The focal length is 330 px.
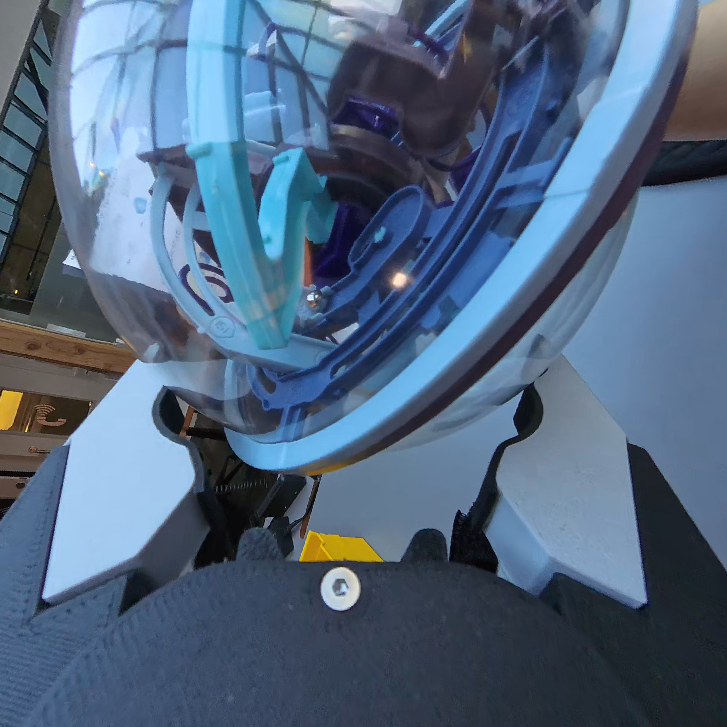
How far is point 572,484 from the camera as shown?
7.1 centimetres

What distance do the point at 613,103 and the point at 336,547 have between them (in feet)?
1.78

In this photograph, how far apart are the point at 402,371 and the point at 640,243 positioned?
0.43m

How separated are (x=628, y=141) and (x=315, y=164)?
0.174 ft

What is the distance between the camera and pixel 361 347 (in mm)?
72

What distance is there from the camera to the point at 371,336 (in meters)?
0.07

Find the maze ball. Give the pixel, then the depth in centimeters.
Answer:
(341,200), 7.3 centimeters

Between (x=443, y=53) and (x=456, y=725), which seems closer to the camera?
(x=456, y=725)

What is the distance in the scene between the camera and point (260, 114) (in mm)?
64

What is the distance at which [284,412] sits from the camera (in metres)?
0.08

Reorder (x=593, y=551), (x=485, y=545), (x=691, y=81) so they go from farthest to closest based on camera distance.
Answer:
(x=691, y=81), (x=485, y=545), (x=593, y=551)

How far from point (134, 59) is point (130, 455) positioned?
0.279 feet

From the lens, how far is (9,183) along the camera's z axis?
3778mm

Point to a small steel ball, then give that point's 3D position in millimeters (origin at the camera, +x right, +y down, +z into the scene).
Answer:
(314, 299), at (-12, -15, 76)

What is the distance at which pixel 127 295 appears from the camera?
8.1cm

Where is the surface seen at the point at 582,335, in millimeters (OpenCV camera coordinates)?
(243, -32, 381)

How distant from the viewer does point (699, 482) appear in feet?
0.95

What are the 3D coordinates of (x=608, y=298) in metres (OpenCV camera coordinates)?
(0.263, -0.071, 0.370)

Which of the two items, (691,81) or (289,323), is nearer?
(289,323)
